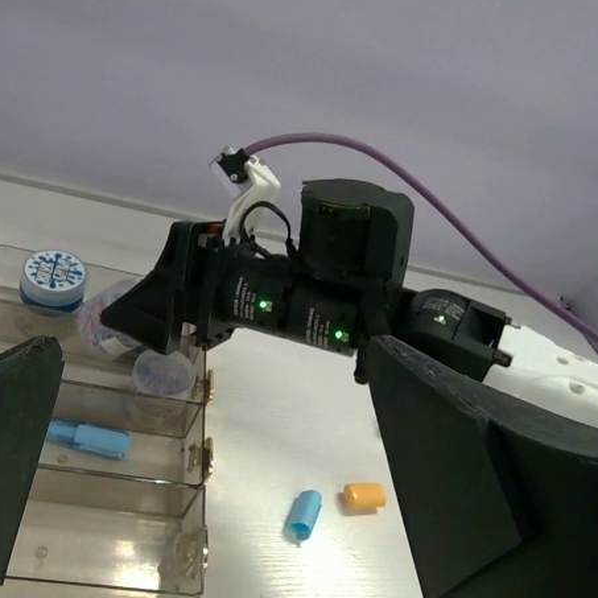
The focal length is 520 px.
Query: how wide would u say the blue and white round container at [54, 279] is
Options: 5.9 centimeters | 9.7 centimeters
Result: 5.9 centimeters
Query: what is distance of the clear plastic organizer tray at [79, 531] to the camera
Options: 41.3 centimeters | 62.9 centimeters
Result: 41.3 centimeters
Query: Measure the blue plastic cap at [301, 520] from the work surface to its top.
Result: 1.7 centimeters
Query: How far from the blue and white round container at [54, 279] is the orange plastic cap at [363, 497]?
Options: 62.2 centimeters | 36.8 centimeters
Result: 36.8 centimeters
